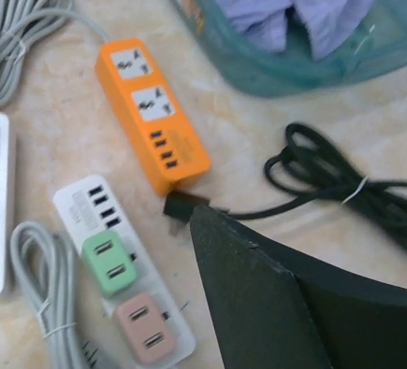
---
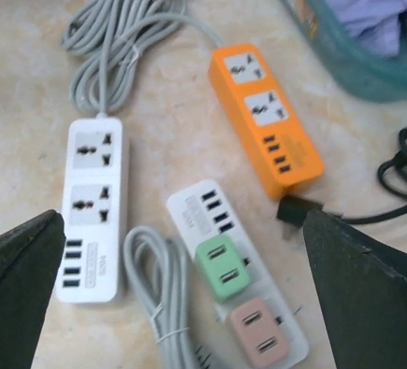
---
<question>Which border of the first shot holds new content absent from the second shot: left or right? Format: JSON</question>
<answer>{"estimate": "right"}</answer>
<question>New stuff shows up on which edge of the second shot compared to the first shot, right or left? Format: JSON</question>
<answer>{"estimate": "left"}</answer>
